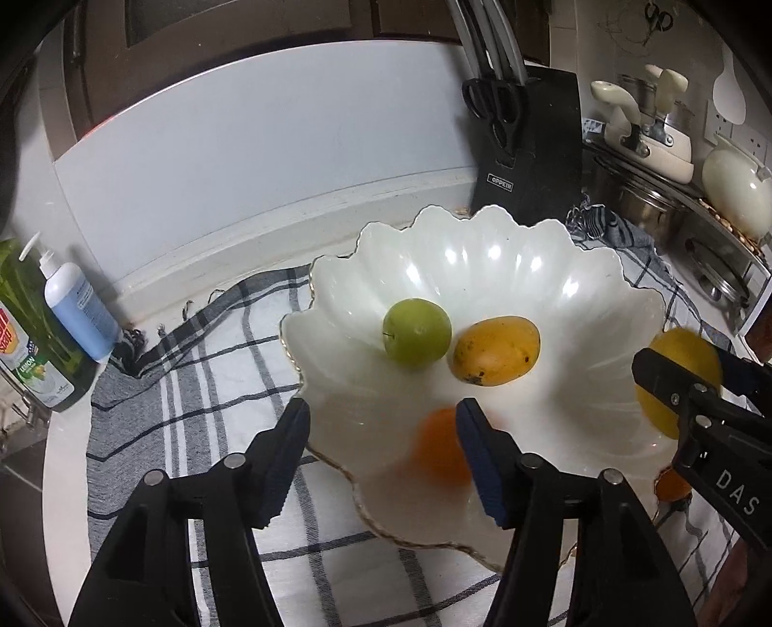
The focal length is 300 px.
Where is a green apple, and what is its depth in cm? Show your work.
Position in the image: (416, 327)
Edges: (416, 298), (416, 368)
Size in pixels = 368 - 298 = 70 px
True size ≈ 4.7 cm
Distance from the camera = focal length × true size / size in pixels = 300 × 4.7 / 70 = 20.1 cm
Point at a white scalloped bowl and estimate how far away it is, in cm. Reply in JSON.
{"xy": [574, 412], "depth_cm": 17.9}
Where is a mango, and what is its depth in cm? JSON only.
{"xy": [494, 351], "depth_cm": 18.1}
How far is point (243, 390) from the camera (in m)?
0.22
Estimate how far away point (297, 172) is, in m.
0.30
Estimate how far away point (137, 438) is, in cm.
18.7
